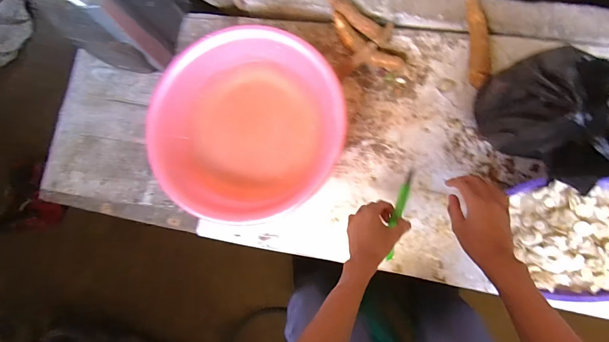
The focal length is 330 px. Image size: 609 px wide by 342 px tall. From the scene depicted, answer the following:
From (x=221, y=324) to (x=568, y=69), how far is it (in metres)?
1.340

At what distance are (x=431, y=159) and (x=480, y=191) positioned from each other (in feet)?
0.756

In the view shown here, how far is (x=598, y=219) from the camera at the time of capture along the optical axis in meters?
0.606

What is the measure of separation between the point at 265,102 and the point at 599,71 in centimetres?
60.6

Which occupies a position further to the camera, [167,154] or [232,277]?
[232,277]

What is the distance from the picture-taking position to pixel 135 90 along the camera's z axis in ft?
2.859

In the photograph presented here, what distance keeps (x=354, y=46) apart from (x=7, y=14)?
2.031m

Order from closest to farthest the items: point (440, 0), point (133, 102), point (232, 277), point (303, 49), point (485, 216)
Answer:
point (485, 216) → point (303, 49) → point (440, 0) → point (133, 102) → point (232, 277)

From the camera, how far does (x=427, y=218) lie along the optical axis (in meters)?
0.706

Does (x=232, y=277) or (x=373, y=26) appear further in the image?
(x=232, y=277)

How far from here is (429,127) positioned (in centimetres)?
73.7

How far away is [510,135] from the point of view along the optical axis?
55.7cm

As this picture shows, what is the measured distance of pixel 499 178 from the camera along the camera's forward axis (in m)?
0.695

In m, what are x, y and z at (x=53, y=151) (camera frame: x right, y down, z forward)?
(-0.689, -0.054, 0.909)

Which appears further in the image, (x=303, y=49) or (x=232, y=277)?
(x=232, y=277)

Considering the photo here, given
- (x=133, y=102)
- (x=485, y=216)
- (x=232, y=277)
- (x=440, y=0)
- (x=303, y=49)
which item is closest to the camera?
(x=485, y=216)

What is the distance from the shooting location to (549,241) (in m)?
0.596

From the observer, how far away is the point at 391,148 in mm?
742

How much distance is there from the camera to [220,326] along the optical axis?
1.317 metres

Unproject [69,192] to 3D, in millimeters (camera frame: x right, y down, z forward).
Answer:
(-620, 56, 873)

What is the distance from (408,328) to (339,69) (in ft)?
2.214

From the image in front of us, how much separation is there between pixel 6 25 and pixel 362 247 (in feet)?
7.302

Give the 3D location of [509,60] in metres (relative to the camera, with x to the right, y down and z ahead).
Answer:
(0.430, -0.232, 0.694)
